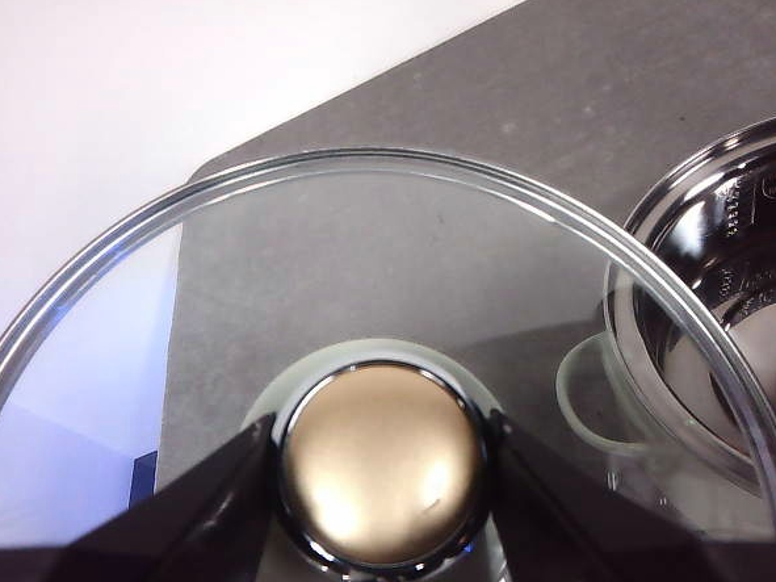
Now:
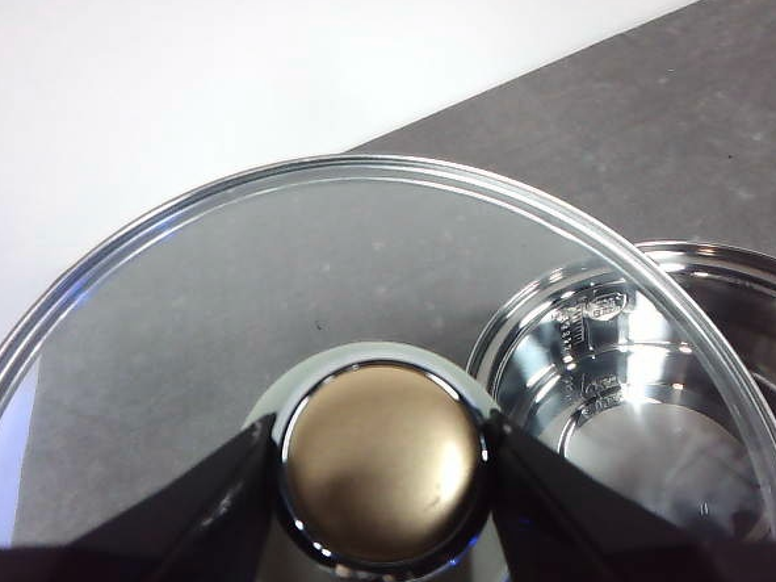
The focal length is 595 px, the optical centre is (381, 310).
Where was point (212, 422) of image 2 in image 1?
[338, 311]
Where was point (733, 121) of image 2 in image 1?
out of view
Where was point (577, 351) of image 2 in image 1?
[743, 236]
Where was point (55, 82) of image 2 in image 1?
out of view
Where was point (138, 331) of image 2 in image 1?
[267, 224]
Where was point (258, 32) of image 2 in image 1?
out of view
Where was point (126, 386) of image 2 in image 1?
[259, 276]
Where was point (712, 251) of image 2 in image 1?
out of view
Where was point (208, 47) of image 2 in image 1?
out of view
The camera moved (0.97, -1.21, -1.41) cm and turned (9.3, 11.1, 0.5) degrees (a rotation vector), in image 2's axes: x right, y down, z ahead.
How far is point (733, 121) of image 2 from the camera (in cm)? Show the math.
Match in image 1: out of view, so can't triangulate
Depth by eye: about 65.9 cm
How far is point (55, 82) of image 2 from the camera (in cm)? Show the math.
Match in image 1: out of view, so can't triangulate
Depth by eye: about 65.7 cm
